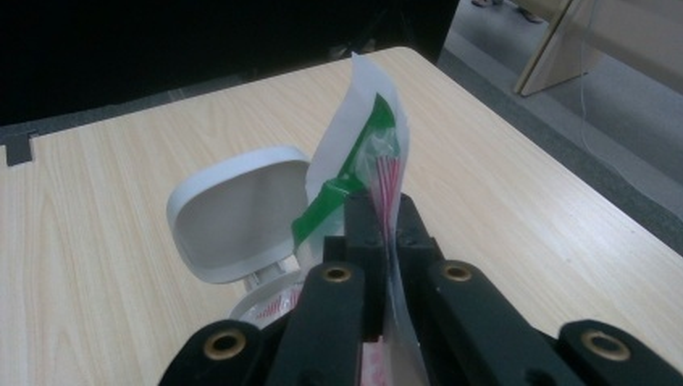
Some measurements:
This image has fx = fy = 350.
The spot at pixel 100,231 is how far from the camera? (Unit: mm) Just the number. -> 321
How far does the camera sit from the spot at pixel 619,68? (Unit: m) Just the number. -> 1.855
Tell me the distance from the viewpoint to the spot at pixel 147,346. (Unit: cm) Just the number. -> 26.5
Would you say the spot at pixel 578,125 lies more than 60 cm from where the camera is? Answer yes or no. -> yes
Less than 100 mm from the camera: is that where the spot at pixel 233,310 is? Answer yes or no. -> no
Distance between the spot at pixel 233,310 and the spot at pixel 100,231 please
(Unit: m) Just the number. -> 0.216
